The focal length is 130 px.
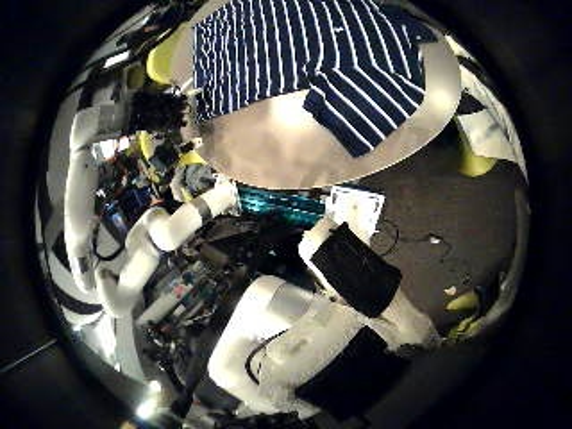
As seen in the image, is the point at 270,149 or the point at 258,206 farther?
the point at 258,206

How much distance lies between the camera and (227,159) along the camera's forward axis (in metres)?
0.36

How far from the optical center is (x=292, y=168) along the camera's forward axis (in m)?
0.29

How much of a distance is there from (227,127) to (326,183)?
0.29 m

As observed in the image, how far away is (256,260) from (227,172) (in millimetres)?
272

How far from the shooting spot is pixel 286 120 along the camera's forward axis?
0.773 feet

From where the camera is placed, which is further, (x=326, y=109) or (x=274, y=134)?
(x=274, y=134)

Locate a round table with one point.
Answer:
(269, 158)

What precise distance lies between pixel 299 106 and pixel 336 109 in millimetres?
72

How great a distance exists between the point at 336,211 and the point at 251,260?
24.8 cm

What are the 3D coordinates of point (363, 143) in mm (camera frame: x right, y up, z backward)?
(132, 108, -182)

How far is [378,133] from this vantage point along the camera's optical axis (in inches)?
6.57

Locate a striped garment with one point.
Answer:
[322,63]

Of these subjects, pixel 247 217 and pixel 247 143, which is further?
pixel 247 217

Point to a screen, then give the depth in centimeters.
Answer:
(286, 210), 44.4 centimeters

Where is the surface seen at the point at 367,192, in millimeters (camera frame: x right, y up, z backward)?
(198, 44, -278)

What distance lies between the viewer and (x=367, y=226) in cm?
30.5

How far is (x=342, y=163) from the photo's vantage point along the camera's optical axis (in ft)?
0.75

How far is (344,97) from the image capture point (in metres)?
0.16

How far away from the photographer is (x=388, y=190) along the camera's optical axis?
0.81 m
